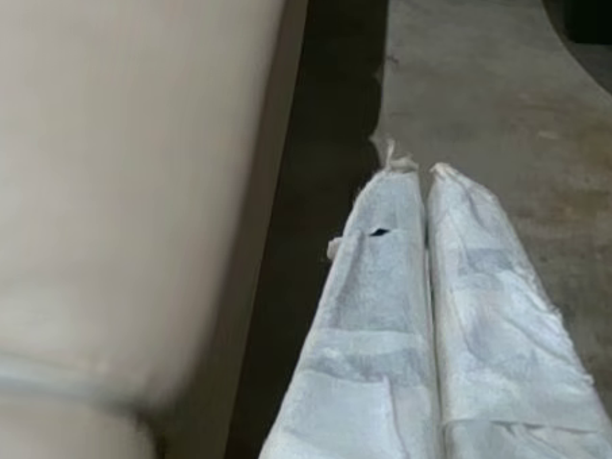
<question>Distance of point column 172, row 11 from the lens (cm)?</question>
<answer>59.4 cm</answer>
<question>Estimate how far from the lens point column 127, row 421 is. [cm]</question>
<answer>37.3 cm</answer>
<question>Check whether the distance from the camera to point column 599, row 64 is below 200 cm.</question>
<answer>Yep</answer>
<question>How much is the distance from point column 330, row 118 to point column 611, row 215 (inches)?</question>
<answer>16.0 in</answer>
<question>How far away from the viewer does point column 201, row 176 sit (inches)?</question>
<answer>19.1 in</answer>
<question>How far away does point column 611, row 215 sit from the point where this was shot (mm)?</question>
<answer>1117 mm</answer>
